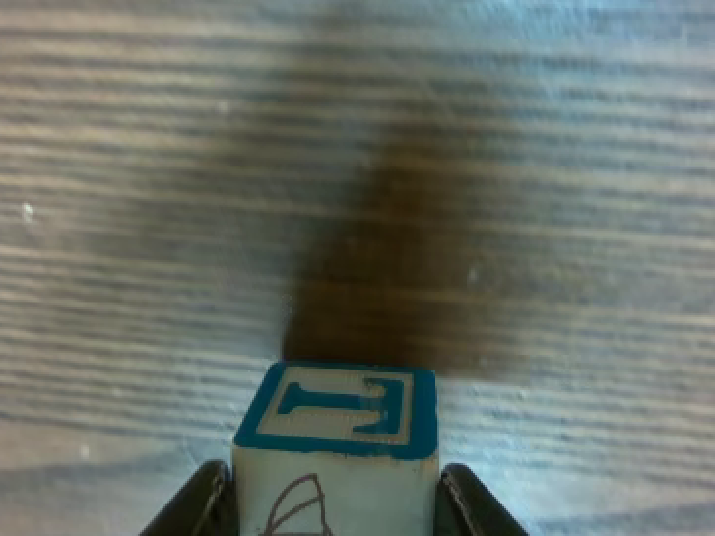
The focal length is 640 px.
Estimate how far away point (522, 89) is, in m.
0.105
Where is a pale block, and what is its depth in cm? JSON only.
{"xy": [333, 454], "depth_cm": 8.4}
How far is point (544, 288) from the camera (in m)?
0.112
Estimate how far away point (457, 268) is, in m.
0.113
